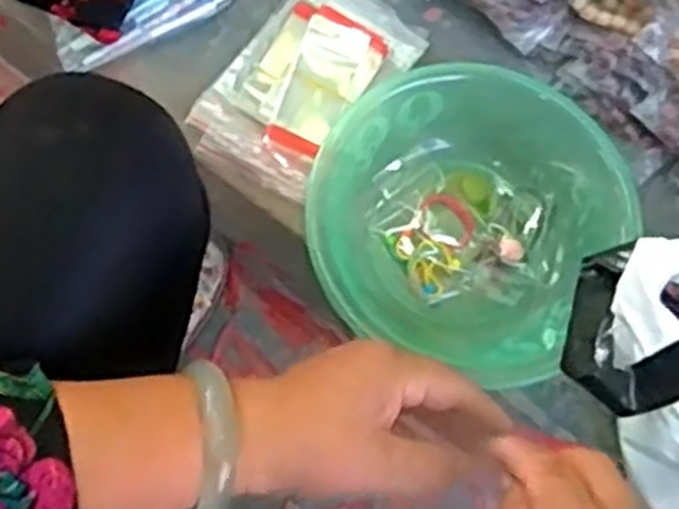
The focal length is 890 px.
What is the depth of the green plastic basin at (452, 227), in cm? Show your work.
Edges: (315, 158), (571, 312)
True size ~ 22.7 cm
Size in pixels = sqrt((571 - 315)**2 + (312 - 158)**2) = 299 px
Depth = focal length * true size / size in pixels = 890 * 22.7 / 299 = 67.6 cm
